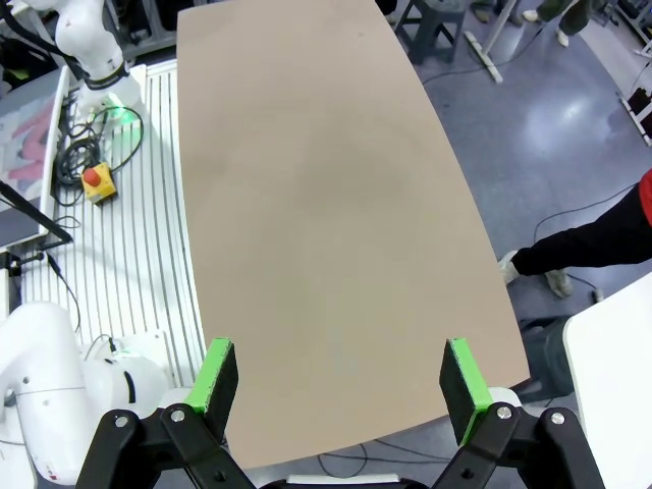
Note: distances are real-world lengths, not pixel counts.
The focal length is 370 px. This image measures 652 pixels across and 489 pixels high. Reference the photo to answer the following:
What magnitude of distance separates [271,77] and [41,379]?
2.559ft

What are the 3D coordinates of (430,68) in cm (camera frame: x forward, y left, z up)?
(206.7, -64.9, 116.9)

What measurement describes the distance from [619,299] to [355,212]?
73.0cm

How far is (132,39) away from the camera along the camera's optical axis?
5.700 feet

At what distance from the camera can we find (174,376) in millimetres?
723

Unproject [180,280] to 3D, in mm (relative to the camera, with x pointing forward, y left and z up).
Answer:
(790, 332, -61)

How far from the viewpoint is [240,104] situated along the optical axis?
781mm

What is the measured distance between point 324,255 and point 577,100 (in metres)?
2.679

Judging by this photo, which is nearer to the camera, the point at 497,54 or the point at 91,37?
the point at 91,37

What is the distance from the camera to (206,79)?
79.7cm

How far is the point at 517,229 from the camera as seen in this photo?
1.768 meters

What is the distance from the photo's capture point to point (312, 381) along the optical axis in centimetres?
62.0

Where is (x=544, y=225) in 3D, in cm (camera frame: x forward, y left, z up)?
(179.5, -119.9, 15.6)

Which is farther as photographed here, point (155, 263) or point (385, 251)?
point (155, 263)

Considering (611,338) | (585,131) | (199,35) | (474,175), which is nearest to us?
(611,338)

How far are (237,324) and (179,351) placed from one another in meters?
0.211

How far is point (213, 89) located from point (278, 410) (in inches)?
28.17

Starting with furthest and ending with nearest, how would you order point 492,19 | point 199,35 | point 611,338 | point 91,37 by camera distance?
point 492,19
point 199,35
point 611,338
point 91,37

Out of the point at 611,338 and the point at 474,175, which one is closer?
the point at 611,338

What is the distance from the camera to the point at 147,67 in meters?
0.969

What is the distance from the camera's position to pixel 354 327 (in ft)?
2.153

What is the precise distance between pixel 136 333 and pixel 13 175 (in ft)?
2.025

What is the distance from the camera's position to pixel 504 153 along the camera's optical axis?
6.285 feet
